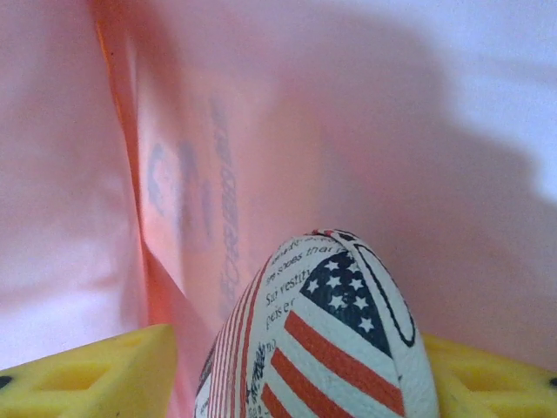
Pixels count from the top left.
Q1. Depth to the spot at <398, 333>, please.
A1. 5.9 centimetres

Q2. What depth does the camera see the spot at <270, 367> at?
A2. 6.7 centimetres

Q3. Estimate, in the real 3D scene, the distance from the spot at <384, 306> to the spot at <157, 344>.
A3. 5.4 centimetres

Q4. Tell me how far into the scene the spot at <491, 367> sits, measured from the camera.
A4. 7.0 centimetres

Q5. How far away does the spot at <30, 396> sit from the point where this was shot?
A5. 5.9 centimetres

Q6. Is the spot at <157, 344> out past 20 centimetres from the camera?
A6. no

